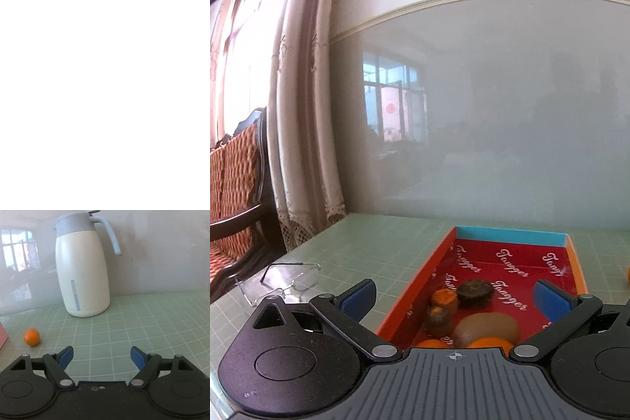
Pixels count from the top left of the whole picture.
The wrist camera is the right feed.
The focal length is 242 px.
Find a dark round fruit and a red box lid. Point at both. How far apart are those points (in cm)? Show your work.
Dark round fruit: at (475, 291), depth ≈ 26.4 cm
Red box lid: at (573, 262), depth ≈ 26.1 cm
Difference across the image ≈ 12.2 cm
Depth difference = 26.4 − 26.1 = 0.3 cm
Distance = √(difference across the image² + depth difference²) = √(12.2² + 0.3²) = 12.2 cm
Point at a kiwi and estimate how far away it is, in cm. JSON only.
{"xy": [488, 325], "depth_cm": 18.9}
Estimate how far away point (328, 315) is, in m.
0.08
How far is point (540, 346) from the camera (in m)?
0.06
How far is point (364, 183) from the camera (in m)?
0.63
